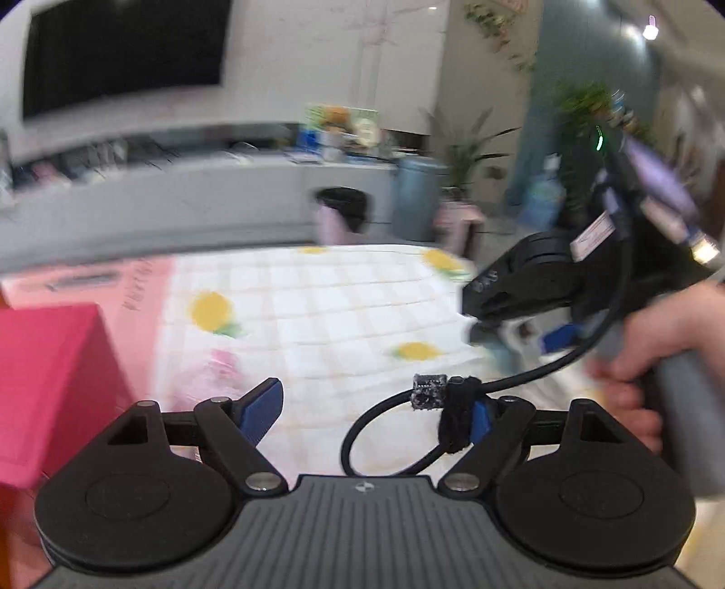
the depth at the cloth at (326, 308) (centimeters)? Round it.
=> about 38 cm
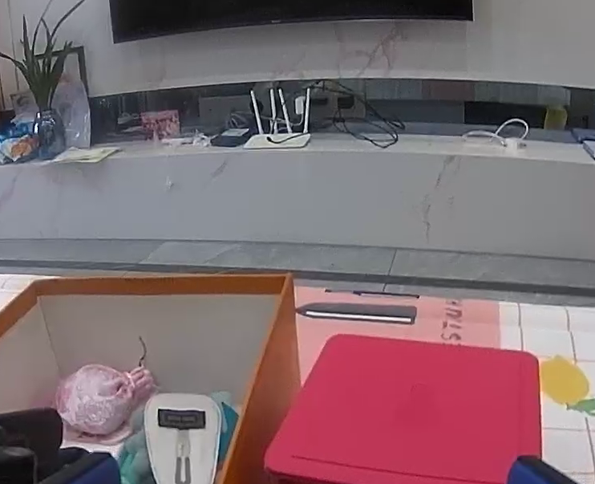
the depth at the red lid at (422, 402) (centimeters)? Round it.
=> about 28 cm
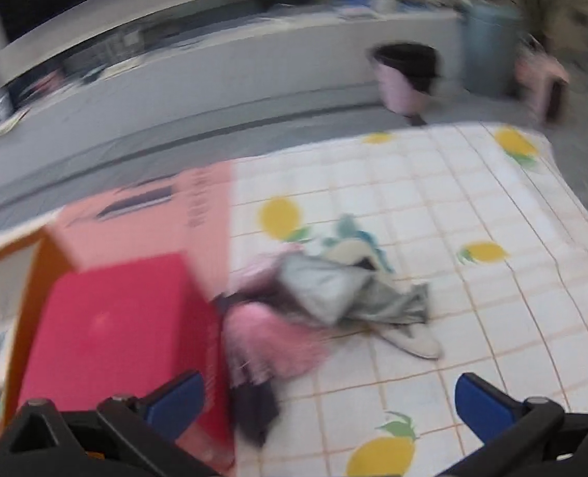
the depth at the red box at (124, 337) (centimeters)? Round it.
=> about 21 cm
